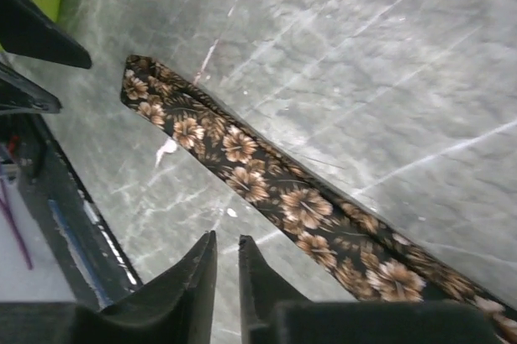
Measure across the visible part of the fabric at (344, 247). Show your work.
Real size ≈ 3.9 cm
Opposite edges: (328, 271), (369, 213)
Size in the image = √((369 − 328)² + (271 − 213)²) = 71 px
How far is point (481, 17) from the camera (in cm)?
15.2
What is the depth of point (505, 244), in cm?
15.6
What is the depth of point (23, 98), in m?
0.248
